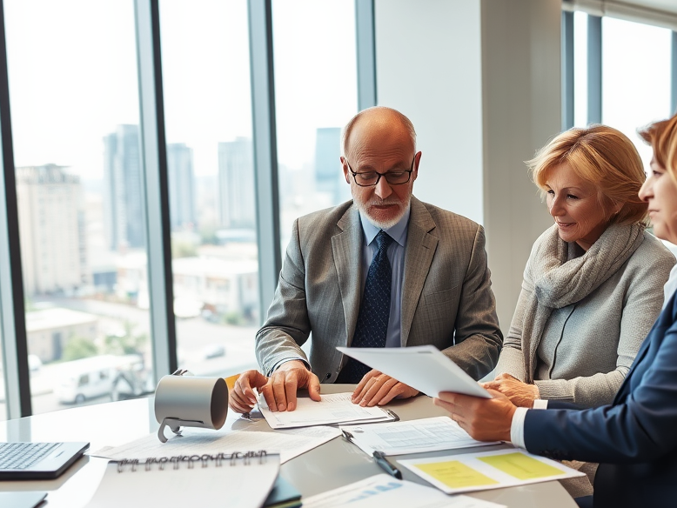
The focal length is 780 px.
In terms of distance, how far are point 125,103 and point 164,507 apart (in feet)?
11.2

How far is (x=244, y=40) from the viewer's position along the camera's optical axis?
183 inches

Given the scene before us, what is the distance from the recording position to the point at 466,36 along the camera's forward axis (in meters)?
4.51

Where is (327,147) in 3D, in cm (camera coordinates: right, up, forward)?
(-7, 69, 505)

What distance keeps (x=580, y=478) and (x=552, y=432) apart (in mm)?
468

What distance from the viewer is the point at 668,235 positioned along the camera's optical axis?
145cm

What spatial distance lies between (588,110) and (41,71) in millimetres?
3266

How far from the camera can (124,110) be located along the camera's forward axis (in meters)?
4.19

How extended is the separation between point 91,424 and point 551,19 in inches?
159

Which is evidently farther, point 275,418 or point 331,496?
point 275,418

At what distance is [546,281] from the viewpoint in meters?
2.12

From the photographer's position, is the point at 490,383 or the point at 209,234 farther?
the point at 209,234

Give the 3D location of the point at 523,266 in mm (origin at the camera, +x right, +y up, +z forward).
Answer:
(1179, -80, 4894)

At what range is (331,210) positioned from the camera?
2503 mm

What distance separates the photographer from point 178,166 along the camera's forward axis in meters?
4.38

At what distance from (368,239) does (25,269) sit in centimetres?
218

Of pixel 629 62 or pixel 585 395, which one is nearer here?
pixel 585 395

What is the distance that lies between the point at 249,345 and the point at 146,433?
3075mm

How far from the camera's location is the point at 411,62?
485 cm

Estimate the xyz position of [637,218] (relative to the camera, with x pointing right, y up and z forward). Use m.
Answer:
(0.82, 0.10, 2.11)

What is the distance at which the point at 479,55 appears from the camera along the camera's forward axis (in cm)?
446

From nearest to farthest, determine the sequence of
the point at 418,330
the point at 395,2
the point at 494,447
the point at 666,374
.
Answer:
the point at 666,374
the point at 494,447
the point at 418,330
the point at 395,2

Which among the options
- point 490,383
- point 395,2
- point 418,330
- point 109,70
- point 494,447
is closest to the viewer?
point 494,447
